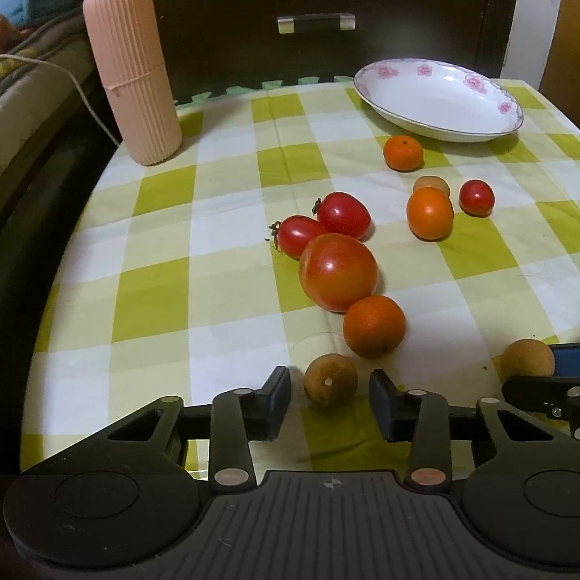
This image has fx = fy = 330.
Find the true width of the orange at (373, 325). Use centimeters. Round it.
My estimate is 3 centimeters.
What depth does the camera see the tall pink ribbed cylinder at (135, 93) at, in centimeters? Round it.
21 centimeters.
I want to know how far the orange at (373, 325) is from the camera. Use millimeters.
Looks like 160 millimeters.
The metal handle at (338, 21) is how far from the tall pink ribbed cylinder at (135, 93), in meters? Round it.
I'd say 0.25 meters.
